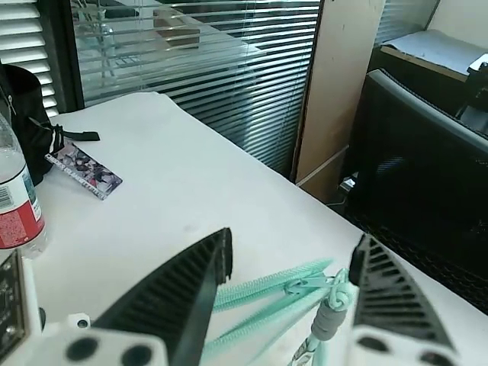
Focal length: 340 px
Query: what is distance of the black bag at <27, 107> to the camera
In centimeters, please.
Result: 44.4 centimeters
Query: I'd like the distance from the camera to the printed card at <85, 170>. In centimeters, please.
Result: 51.1 centimeters
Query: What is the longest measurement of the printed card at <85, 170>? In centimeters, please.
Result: 9.6 centimeters
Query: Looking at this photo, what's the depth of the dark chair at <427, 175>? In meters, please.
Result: 0.522 meters
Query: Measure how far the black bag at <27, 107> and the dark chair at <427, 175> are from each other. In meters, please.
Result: 0.567 meters
